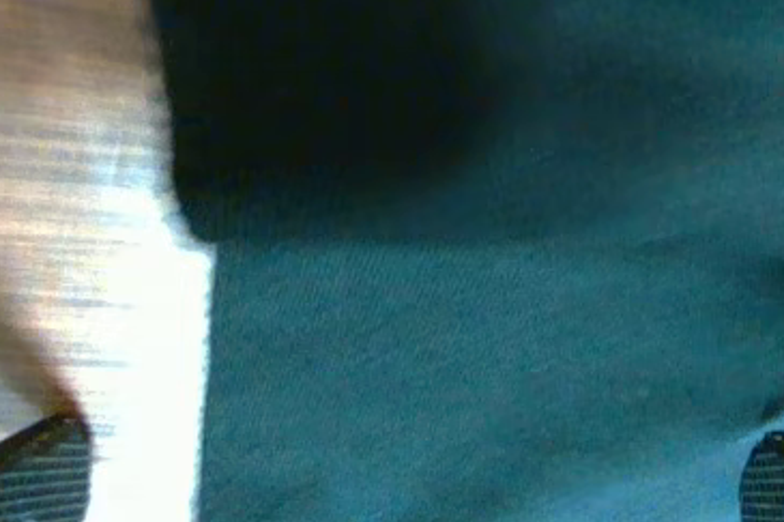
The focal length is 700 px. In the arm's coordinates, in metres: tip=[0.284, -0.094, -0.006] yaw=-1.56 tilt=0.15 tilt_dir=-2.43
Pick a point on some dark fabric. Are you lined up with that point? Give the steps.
Dark fabric: at (634, 87)
Where the gripper would land: (409, 421)
Offset right in the image ≈ 0.027 m
Offset up in the image ≈ 0.049 m
Image right, in the arm's axes = (cos(yaw), sin(yaw)) = (cos(-1.56), sin(-1.56)) = (0.011, -1.000)
Image up, in the arm's axes = (-sin(yaw), cos(yaw)) = (1.000, 0.011)
Move = offset right × image right + offset up × image up = 0.027 × (0.011, -1.000) + 0.049 × (1.000, 0.011) = (0.049, -0.026) m
Goal = tip + move = (0.284, -0.094) + (0.049, -0.026) = (0.333, -0.120) m
Length of the move = √(0.049² + (-0.026)²) = 0.055 m
Lined up (within 0.02 m)? 0.055 ≥ 0.02, so no
